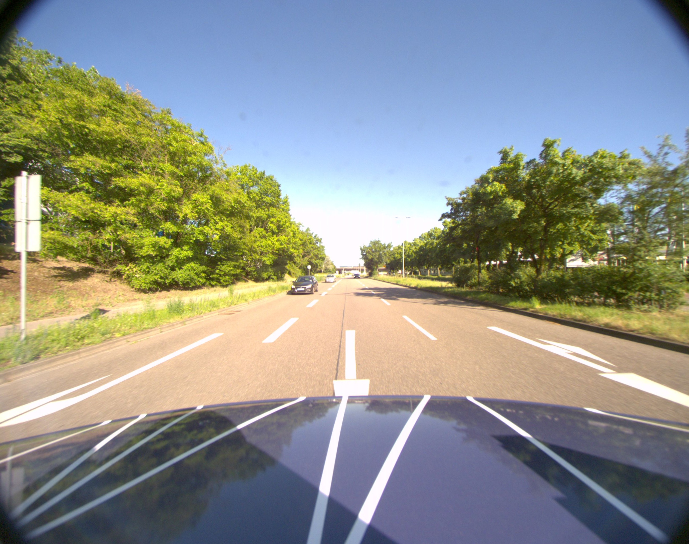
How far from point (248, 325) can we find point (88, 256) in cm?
1060

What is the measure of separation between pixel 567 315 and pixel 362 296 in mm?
10641

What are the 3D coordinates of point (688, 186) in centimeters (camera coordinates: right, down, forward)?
(875, -224, 618)

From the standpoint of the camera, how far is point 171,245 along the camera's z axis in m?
15.1

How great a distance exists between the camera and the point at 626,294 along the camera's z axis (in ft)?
22.7

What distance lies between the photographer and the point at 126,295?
39.5ft

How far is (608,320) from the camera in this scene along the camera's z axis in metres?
5.88

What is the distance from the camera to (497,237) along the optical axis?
38.1 feet

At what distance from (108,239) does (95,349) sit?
8311mm

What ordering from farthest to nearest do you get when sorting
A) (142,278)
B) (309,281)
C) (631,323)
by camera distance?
(309,281) → (142,278) → (631,323)

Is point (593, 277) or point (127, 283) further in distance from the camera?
point (127, 283)

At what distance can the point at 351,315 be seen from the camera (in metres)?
9.30

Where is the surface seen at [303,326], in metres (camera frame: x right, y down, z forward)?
(-1.36, 1.67, 7.77)

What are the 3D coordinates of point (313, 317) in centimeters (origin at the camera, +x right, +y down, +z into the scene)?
(-126, 166, 947)

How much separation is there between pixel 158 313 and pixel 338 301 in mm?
8335

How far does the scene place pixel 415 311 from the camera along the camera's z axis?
947cm

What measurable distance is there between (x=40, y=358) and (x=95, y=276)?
35.9 feet

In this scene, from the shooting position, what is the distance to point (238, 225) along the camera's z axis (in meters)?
20.7

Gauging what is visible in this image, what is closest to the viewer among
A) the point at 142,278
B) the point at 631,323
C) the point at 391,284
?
the point at 631,323

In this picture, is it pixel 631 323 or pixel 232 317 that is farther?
pixel 232 317

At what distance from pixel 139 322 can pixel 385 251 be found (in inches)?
2280

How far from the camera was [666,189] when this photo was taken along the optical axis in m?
6.24

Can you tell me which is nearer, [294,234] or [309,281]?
[309,281]
